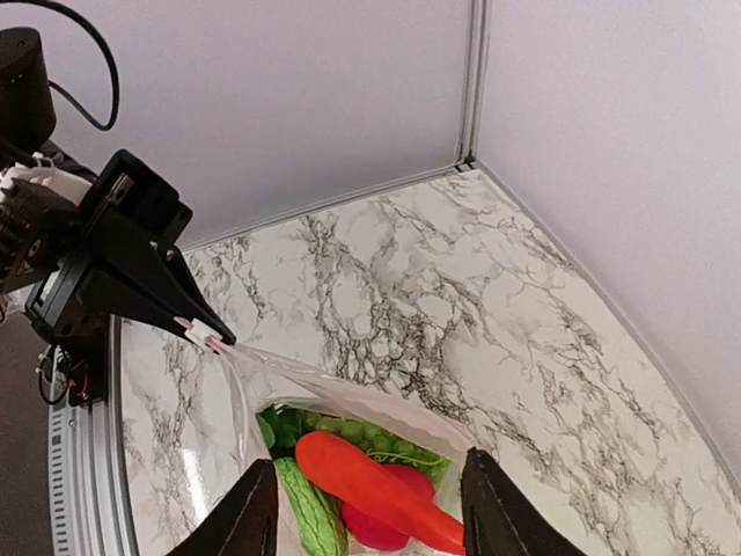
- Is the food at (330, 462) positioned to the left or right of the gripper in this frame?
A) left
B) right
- A) left
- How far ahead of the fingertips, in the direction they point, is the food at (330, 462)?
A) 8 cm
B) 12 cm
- B) 12 cm
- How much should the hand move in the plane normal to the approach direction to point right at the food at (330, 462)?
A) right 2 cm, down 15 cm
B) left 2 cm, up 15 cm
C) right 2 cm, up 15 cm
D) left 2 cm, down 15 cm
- D) left 2 cm, down 15 cm
